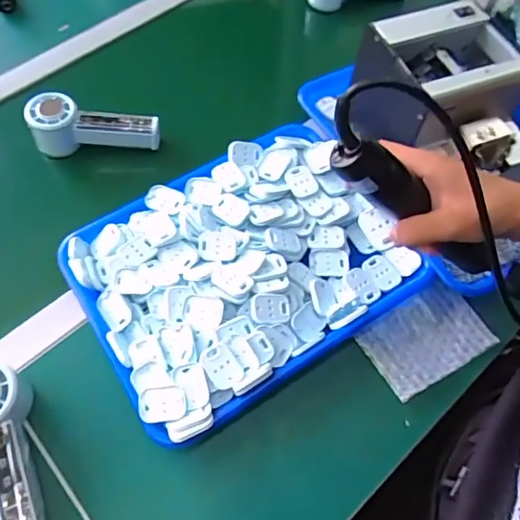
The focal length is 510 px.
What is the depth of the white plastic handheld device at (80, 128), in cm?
63.7
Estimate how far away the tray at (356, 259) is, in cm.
53.4
